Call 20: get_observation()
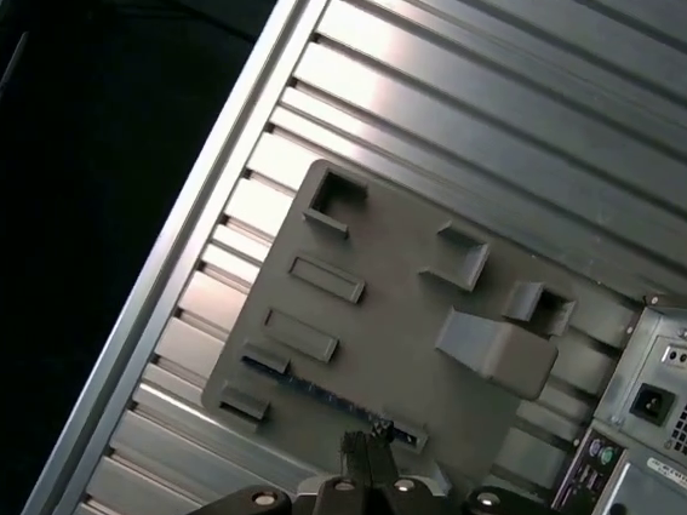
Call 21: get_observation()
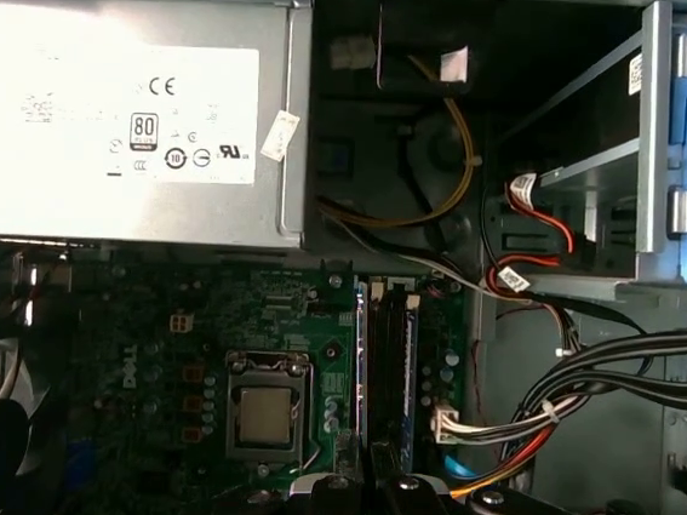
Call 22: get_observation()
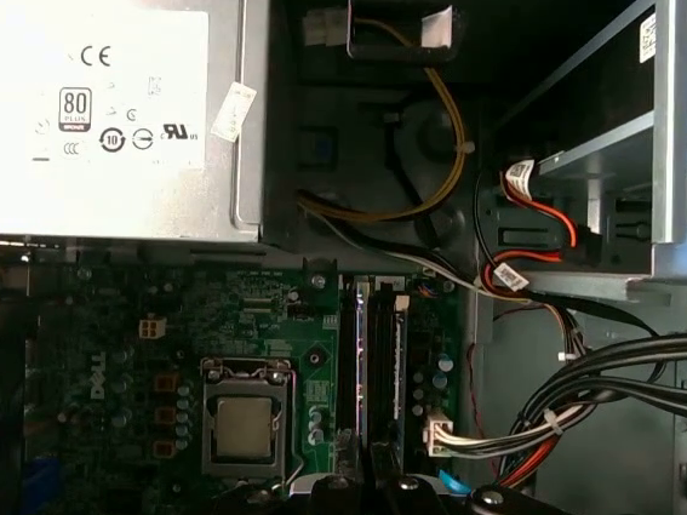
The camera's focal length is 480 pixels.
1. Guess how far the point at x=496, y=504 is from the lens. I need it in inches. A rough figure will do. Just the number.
4
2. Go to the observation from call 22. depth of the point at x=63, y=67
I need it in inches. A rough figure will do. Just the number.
5
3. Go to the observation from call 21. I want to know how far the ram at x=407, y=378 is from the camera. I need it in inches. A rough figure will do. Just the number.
11
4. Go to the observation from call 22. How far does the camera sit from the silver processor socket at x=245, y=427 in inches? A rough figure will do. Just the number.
10
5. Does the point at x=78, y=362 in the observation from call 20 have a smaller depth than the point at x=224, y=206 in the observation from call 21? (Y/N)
N.
